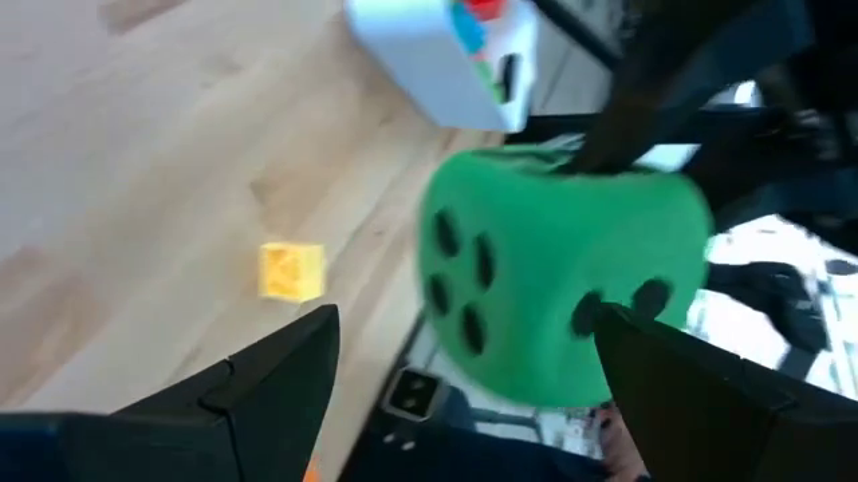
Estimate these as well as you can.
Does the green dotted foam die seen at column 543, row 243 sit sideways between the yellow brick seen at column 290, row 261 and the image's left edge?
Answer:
No
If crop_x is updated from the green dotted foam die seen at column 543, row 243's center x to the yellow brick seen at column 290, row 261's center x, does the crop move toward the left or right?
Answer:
Left
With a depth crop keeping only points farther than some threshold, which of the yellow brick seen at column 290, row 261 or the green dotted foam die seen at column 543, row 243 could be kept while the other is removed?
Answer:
The yellow brick
